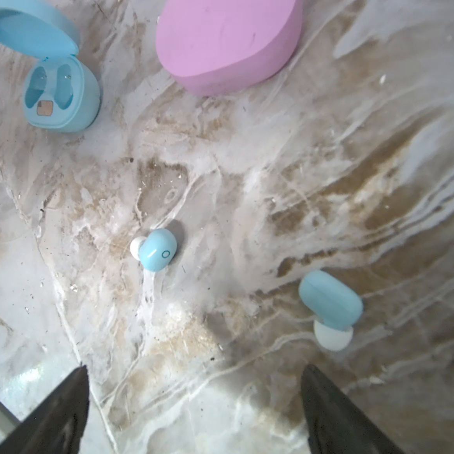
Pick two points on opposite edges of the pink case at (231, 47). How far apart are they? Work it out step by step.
Real size ≈ 5.7 cm
Edges: (156, 47), (295, 47)
Apparent size = 295 − 156 = 139 px
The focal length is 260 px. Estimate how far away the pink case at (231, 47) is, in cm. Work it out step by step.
Depth = focal length × real size / apparent size = 260 × 5.7 / 139 = 10.7 cm
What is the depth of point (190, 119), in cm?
13.4
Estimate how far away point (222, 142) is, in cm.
12.6
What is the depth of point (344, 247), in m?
0.102
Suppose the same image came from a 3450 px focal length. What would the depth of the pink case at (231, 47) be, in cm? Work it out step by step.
Depth = focal length × real size / apparent size = 3450 × 5.7 / 139 = 141.5 cm
